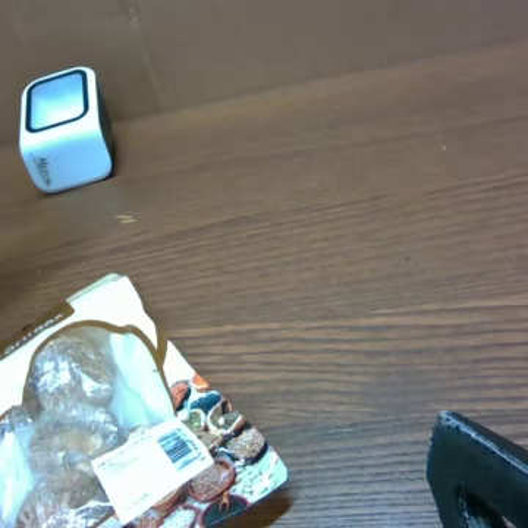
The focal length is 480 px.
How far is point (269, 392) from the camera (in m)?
0.271
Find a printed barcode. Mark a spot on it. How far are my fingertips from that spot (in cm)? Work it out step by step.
Where the fingertips would meet: at (194, 436), depth ≈ 9.5 cm
Printed barcode: at (181, 452), depth ≈ 22.1 cm
Ahead = object depth - fingertip depth = 22.1 - 9.5 = 12.6 cm
Right of the fingertips ≈ -0.6 cm
Down from the fingertips ≈ 5.4 cm
Distance = sqrt(ahead^2 + right^2 + down^2) = sqrt(12.6^2 + (-0.6)^2 + 5.4^2) = 13.7 cm
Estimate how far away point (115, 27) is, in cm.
55.8
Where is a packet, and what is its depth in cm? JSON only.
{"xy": [113, 446], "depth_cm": 23.7}
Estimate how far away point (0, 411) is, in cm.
27.5
